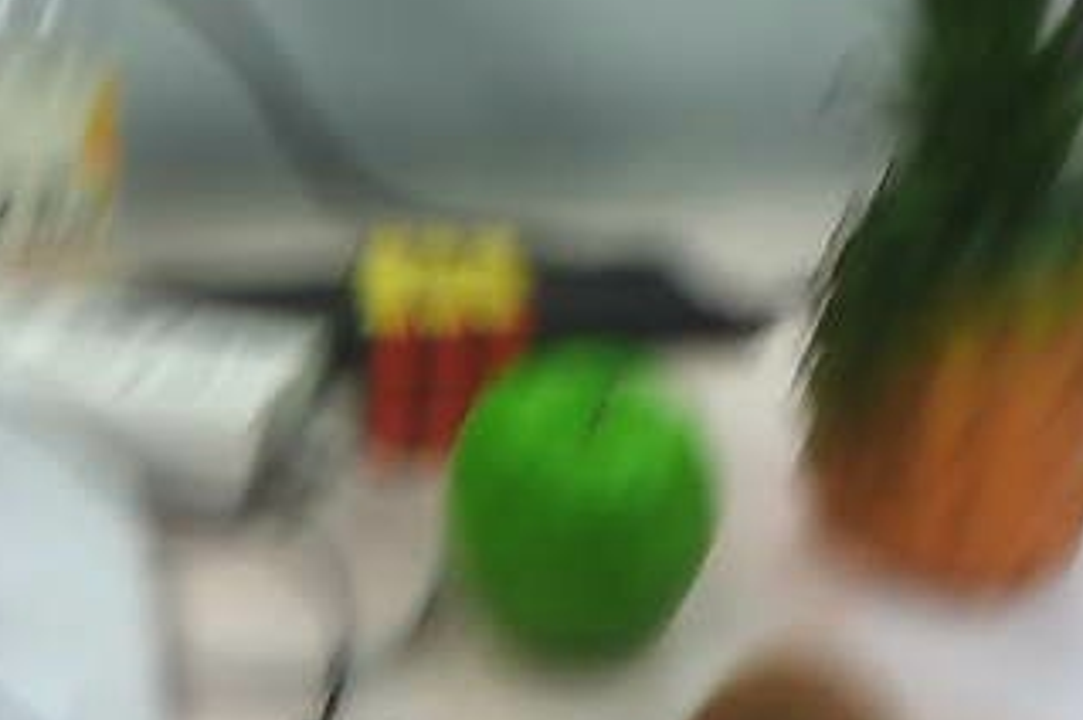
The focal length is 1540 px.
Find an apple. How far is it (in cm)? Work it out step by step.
Location: (582, 477)
Edge pixels: (449, 500), (711, 500)
Size in pixels = 711 - 449 = 262 px
Real size ~ 7.3 cm
Depth = focal length * real size / size in pixels = 1540 * 7.3 / 262 = 42.9 cm
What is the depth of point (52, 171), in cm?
56.3
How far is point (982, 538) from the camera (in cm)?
46.6
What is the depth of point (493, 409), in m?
0.439
